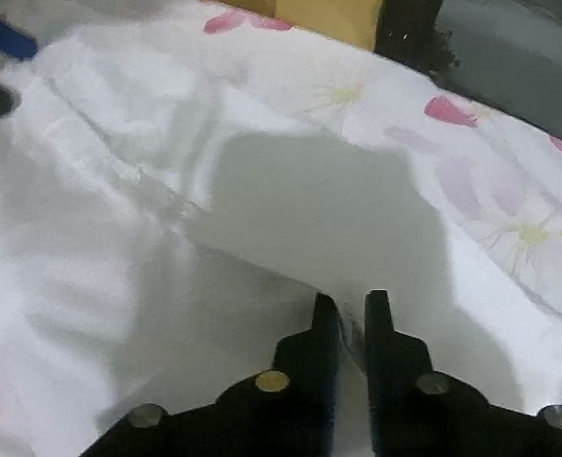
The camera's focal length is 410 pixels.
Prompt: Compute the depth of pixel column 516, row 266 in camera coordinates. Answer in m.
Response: 0.185 meters

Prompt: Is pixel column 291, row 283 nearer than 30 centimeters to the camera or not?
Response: Yep

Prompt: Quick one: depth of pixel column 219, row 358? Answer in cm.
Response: 14.3 centimeters

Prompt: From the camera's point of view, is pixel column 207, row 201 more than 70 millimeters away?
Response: Yep

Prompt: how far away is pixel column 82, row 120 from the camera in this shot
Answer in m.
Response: 0.179 meters

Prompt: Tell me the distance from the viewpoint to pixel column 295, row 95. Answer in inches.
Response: 10.0 inches

